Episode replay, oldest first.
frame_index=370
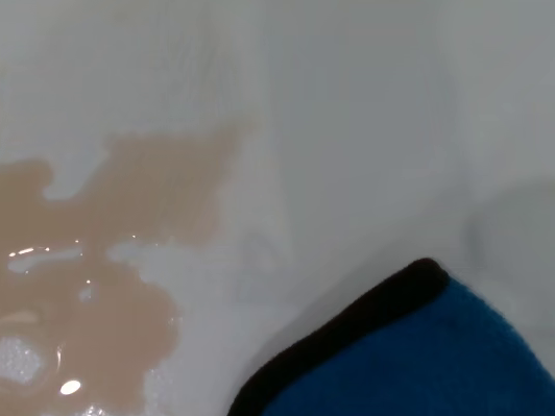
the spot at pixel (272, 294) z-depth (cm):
18.7
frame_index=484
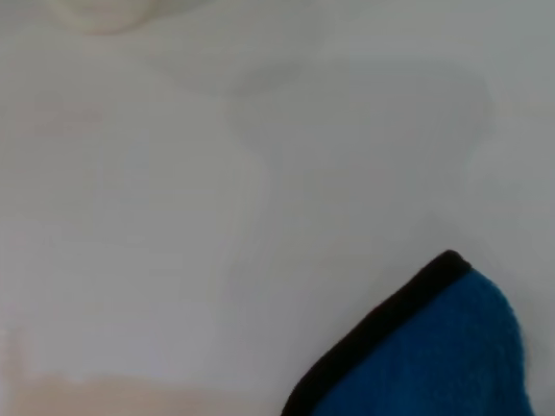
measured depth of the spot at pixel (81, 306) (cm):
23.2
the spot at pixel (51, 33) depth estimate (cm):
29.3
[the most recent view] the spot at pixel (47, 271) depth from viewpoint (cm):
23.8
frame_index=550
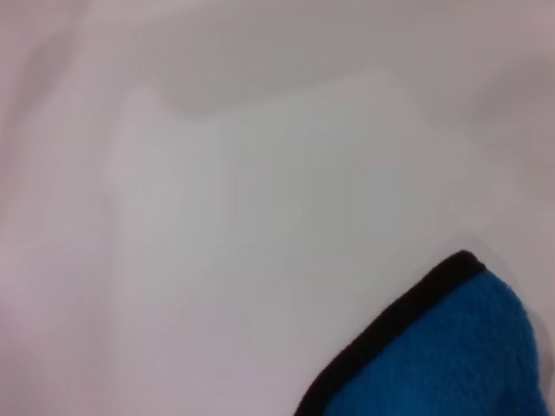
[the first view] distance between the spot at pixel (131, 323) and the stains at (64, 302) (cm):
2.1
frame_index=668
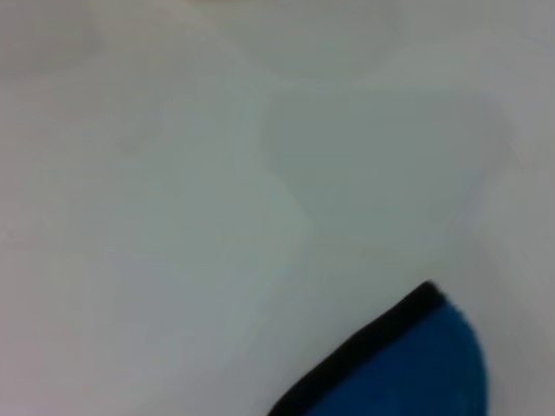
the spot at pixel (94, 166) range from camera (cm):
26.1
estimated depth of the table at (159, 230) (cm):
24.7
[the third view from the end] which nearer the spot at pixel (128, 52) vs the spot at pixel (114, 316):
spot at pixel (114, 316)
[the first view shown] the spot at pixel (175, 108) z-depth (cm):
19.4
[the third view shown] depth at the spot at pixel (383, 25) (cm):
24.2
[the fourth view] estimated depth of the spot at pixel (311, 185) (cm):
26.0
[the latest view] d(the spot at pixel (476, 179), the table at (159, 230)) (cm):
13.1
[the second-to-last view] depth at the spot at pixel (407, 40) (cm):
23.6
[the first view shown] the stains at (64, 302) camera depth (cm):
18.7
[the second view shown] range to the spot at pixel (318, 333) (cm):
22.3
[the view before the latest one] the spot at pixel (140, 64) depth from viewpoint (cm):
28.8
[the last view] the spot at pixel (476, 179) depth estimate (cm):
26.3
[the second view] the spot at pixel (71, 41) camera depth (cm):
29.1
